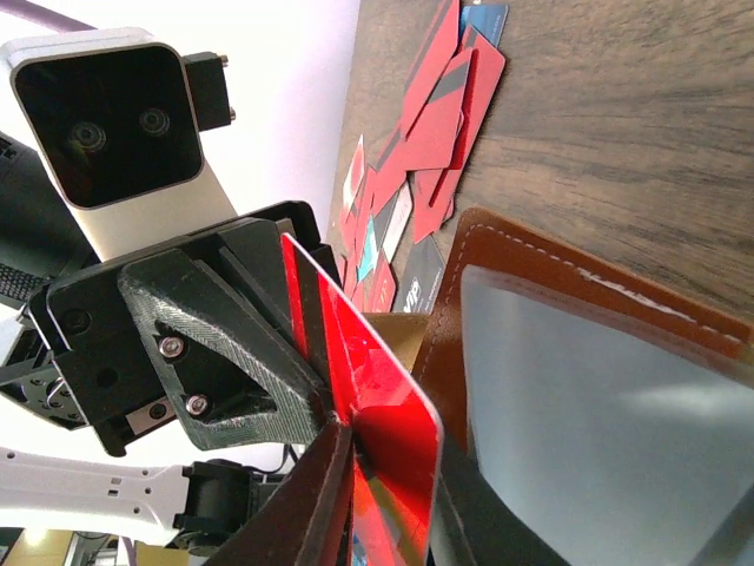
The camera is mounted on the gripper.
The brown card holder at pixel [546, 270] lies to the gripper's right.
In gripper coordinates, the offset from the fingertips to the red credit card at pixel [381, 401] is 0.0 cm to the left, 2.0 cm up and 0.9 cm back.
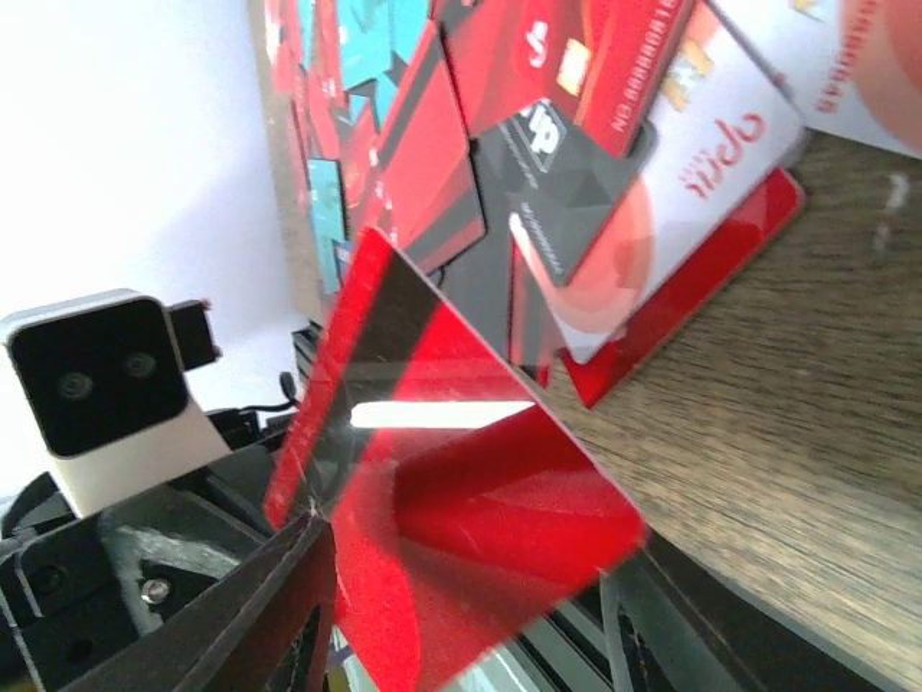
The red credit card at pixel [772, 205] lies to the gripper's right.
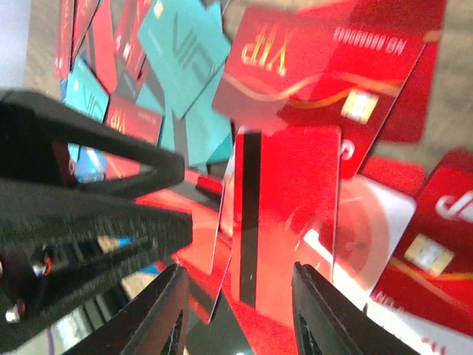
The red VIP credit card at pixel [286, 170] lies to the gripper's right.
